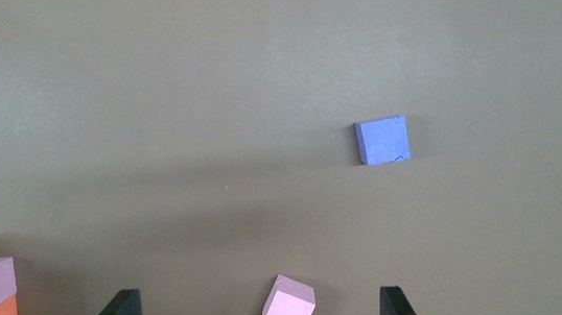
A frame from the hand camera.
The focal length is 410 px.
approach-axis distance from the gripper tips to the purple block at (x=382, y=138) (centimeters): 39.0
the purple block at (x=382, y=138) alignment move from the gripper's centerline (centimeters): right by 14.2, up by 2.5
the pink block at (x=289, y=306) left/right of gripper: right
